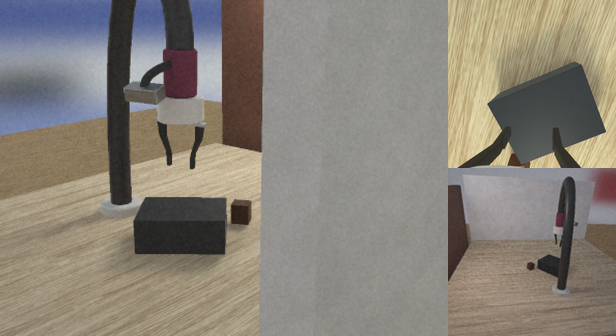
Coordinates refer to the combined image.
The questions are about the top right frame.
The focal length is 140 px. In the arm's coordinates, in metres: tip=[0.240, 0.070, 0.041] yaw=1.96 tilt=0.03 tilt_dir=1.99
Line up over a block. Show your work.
Block: at (516, 162)
Where the gripper would land: (538, 99)
Offset right in the image ≈ -0.045 m
Offset up in the image ≈ -0.148 m
Image right, in the arm's axes = (cos(yaw), sin(yaw)) = (cos(1.96), sin(1.96)) = (-0.379, 0.925)
Image up, in the arm's axes = (-sin(yaw), cos(yaw)) = (-0.925, -0.379)
Move = offset right × image right + offset up × image up = -0.045 × (-0.379, 0.925) + (-0.148) × (-0.925, -0.379) = (0.154, 0.014) m
Target = tip + move = (0.240, 0.070) + (0.154, 0.014) = (0.394, 0.084) m
Length of the move = √(0.154² + 0.014²) = 0.155 m
Lined up already (within 0.02 m)? 0.155 ≥ 0.02, so no
